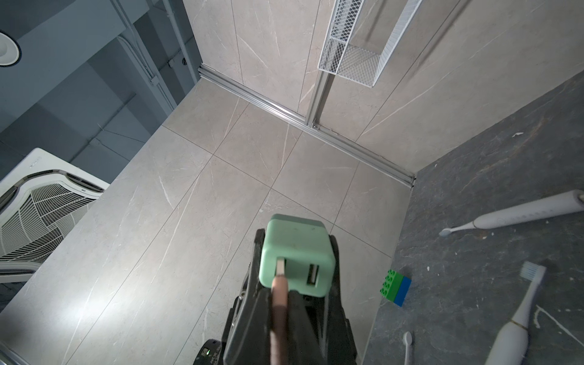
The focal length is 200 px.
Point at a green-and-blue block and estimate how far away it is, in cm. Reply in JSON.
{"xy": [397, 288], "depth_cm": 48.2}
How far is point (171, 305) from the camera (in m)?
0.59
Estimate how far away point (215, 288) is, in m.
0.62
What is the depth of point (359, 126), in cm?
71.0
